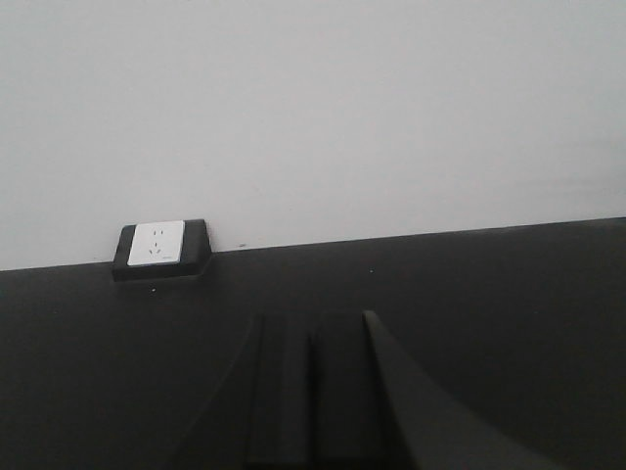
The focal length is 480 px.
Is the spot at <216, 297> less than 0.5 m away from where the picture was taken? Answer yes or no.
no
Range to the spot at <128, 102>?
0.787 m
depth of the spot at <354, 19>
0.737 m
Given 1 m, is the spot at <87, 309> nearer the camera than that? Answer yes or no.
yes
Can you tell if the spot at <230, 450> is closer to the camera than the spot at <30, 142>? Answer yes or no.
yes
How far does the camera sit from the spot at <409, 154>?
0.810 m
